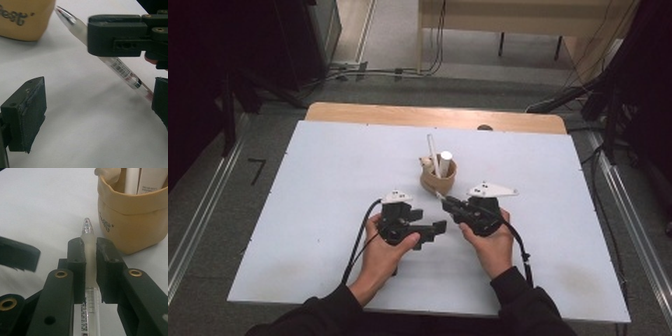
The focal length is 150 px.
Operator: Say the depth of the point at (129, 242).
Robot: About 15.4 cm.
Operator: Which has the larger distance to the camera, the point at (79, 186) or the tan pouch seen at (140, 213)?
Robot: The point at (79, 186).
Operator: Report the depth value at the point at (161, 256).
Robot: About 16.8 cm.
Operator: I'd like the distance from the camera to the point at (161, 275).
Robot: About 15.4 cm.
